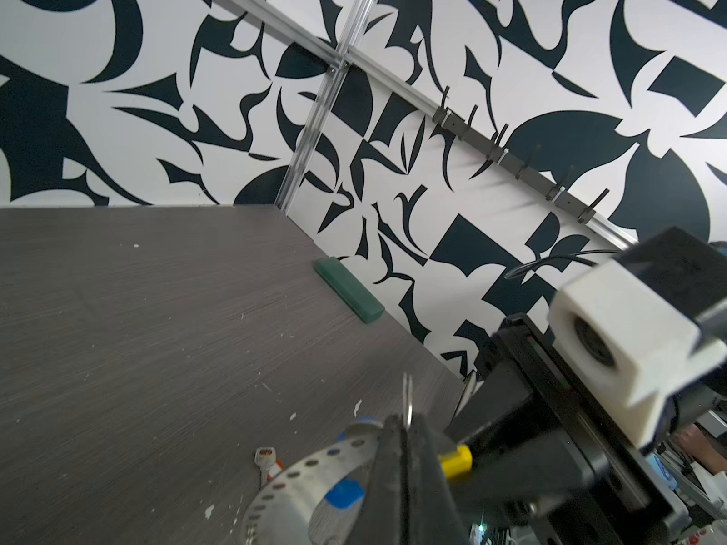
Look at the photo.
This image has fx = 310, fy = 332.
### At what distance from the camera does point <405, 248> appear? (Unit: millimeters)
~811 mm

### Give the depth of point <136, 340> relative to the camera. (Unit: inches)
~17.9 in

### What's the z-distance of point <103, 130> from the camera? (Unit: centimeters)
~56.8 cm

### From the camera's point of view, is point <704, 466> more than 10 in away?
yes

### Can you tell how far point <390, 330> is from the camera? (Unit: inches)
~29.1 in

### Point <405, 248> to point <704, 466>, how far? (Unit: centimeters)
~122.1 cm

